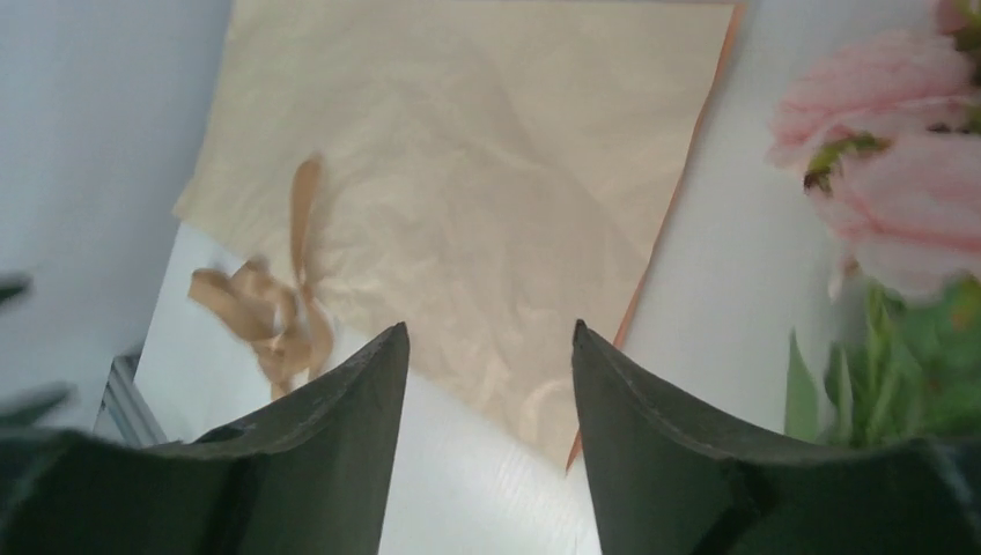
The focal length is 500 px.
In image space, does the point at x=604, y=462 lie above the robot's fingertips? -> No.
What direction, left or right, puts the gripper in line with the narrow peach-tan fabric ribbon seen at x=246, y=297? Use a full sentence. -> Measured against the claw, the narrow peach-tan fabric ribbon seen at x=246, y=297 lies left.
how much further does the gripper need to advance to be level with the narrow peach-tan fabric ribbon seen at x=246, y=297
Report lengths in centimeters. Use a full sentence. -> Along the gripper's pointing direction, the narrow peach-tan fabric ribbon seen at x=246, y=297 lies ahead of the fingertips by 21.7 centimeters.
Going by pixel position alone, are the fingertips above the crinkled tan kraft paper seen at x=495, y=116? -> No.
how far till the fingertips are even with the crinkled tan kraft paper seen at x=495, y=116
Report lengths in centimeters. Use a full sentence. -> Projected onto the approach axis, the distance from the fingertips to the crinkled tan kraft paper seen at x=495, y=116 comes to 21.4 centimeters.
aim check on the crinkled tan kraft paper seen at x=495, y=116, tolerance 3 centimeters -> No.
